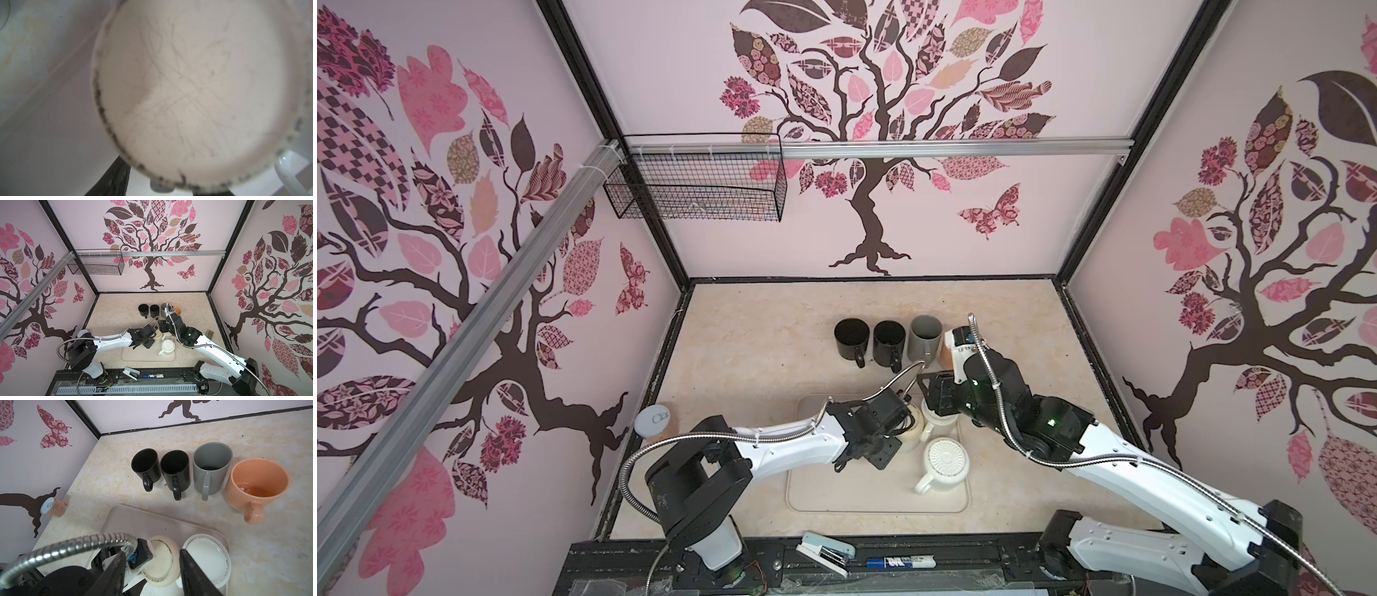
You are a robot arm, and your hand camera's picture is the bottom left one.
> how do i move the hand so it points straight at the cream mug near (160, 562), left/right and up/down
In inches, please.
0.7 inches right and 4.3 inches down to line up with the cream mug near (160, 562).
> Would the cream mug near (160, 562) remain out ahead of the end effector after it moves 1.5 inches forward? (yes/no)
yes
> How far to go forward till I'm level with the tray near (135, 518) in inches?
It's 9.3 inches.
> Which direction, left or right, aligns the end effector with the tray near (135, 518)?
Should be left.
